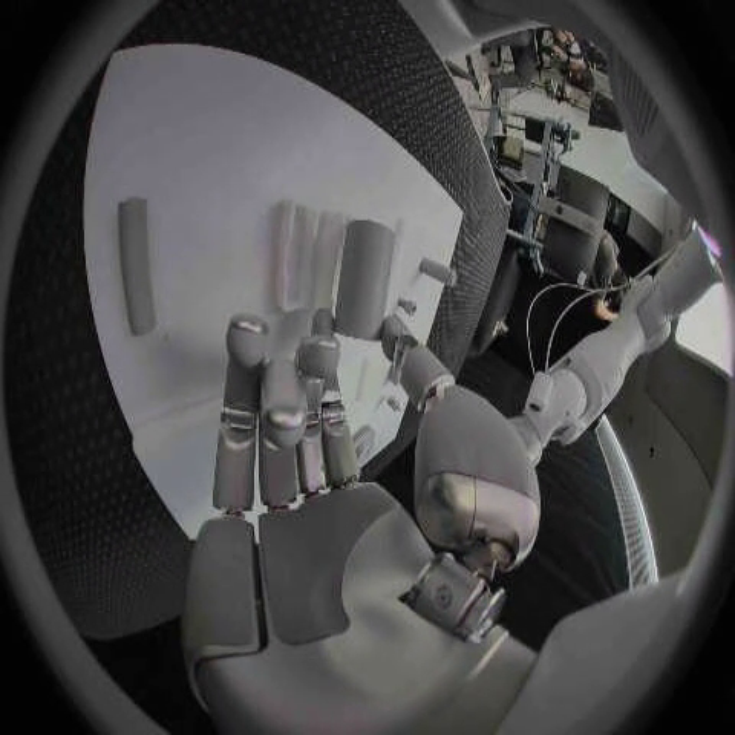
Query: What's the upright grey cylinder seen at (362, 274)'s width?
Result: 3.0 centimeters wide.
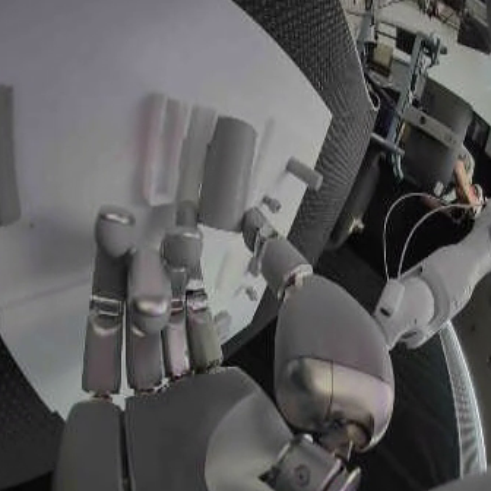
Query: What's the grey cylinder seen at (228, 173)'s width?
Result: 3.0 centimeters wide.
